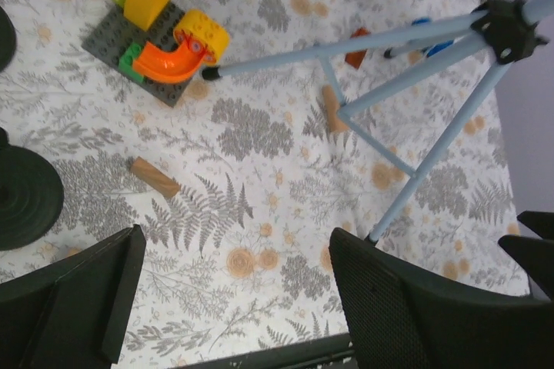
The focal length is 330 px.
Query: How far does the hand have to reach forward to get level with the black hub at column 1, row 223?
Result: 3.9 inches.
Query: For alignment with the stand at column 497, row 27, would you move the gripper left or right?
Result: Right.
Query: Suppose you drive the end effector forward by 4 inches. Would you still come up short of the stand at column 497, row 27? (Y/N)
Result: Y.
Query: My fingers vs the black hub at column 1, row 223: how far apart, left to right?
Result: 9.2 inches left.
